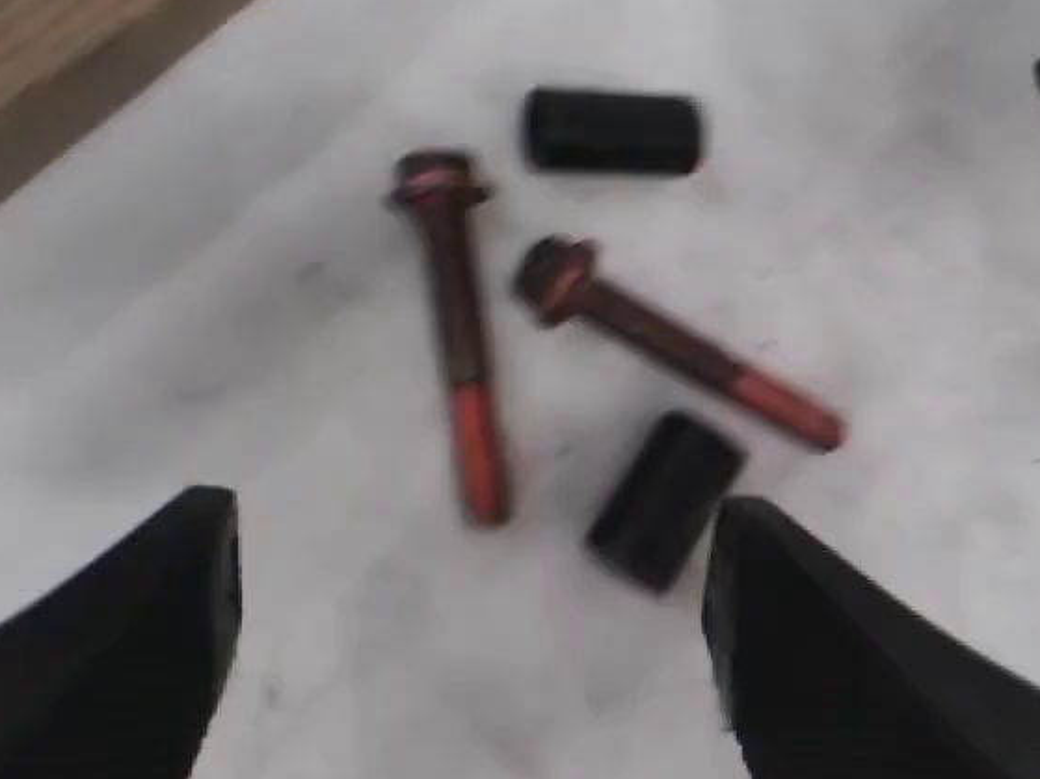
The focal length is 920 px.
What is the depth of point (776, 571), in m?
0.100
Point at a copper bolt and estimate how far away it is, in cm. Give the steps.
Location: (438, 188)
Edges: (431, 150), (507, 480)
Apparent span = sqrt((507 - 431)**2 + (480 - 150)**2) = 339 px
Real span ~ 6.5 cm
Distance from the camera = focal length * real span / apparent span = 920 * 6.5 / 339 = 17.6 cm
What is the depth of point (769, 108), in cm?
21.0
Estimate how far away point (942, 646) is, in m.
0.082
